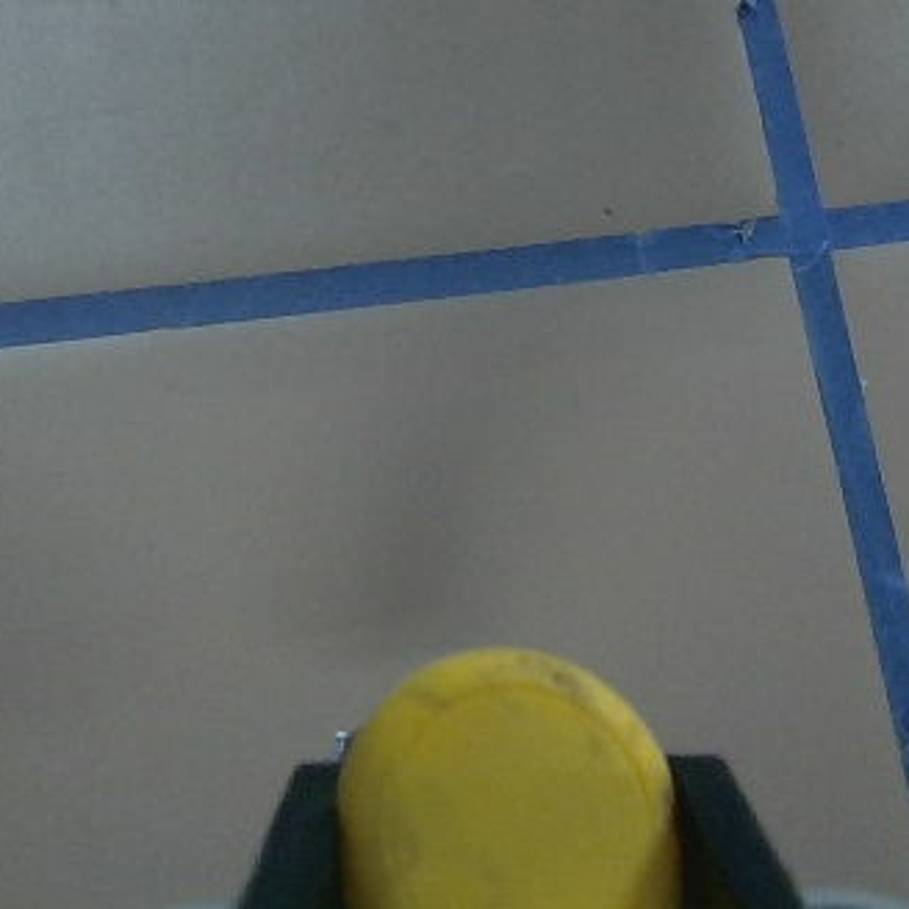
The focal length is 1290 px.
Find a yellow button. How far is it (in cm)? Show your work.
Position in the image: (508, 846)
Endpoints: (341, 851), (673, 833)
Apparent size = sqrt((673 - 341)^2 + (851 - 833)^2) = 332 px
True size ≈ 3.6 cm
Distance = focal length * true size / apparent size = 1290 * 3.6 / 332 = 14.0 cm
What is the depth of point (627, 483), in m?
0.285
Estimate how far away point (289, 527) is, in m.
0.277
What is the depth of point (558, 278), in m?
0.293
